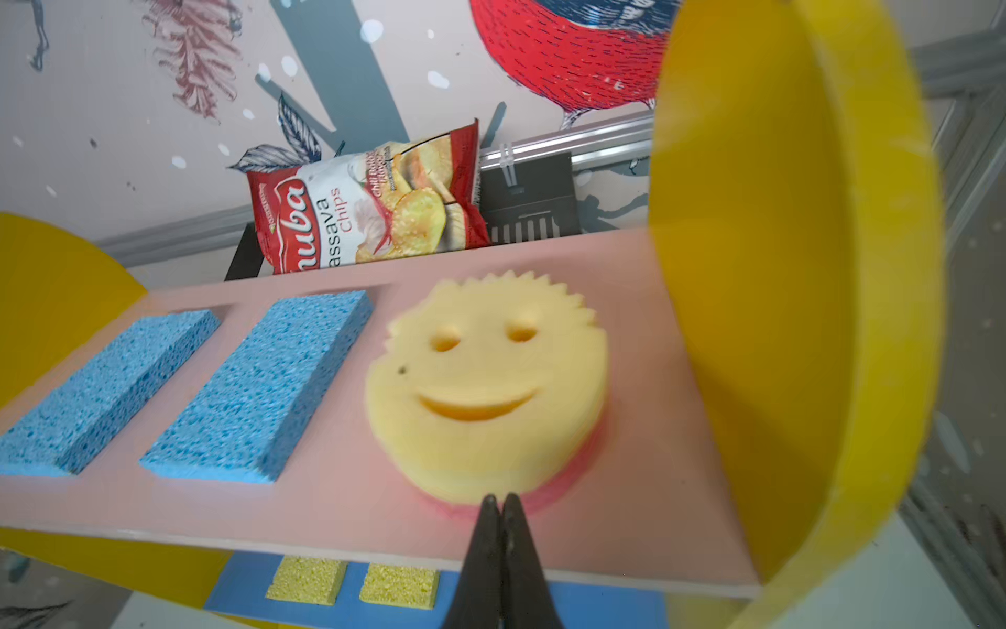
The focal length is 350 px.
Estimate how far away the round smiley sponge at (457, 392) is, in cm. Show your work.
Real span ≈ 9.5 cm
Edge pixels: (365, 407), (607, 369)
Apparent span = √((607 - 365)² + (407 - 369)²) = 245 px
Depth = focal length × real span / apparent span = 350 × 9.5 / 245 = 13.6 cm
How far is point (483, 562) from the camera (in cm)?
7.0
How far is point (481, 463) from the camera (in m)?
0.118
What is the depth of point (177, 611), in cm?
53.8
